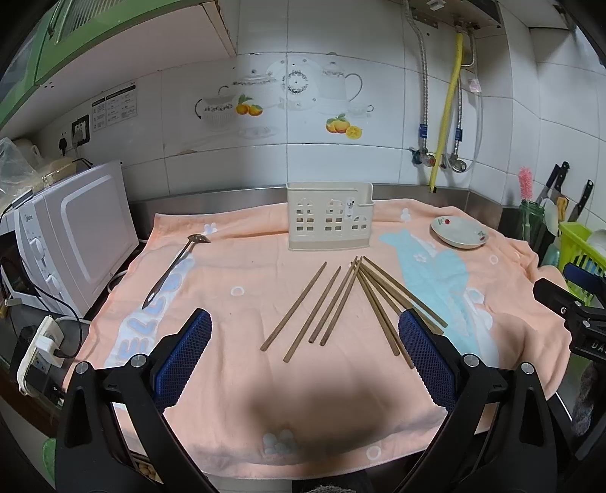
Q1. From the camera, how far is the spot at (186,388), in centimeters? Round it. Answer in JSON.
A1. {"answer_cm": 22}

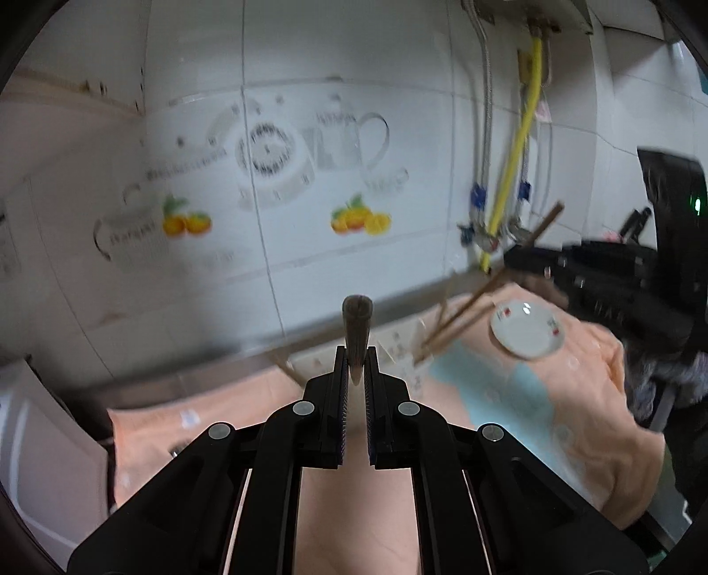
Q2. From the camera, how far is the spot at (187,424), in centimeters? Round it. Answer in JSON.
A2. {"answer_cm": 36}

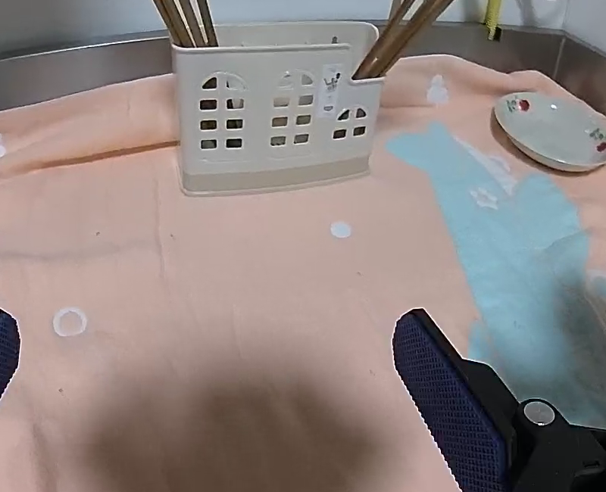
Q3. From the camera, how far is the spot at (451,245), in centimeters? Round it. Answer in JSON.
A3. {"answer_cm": 41}

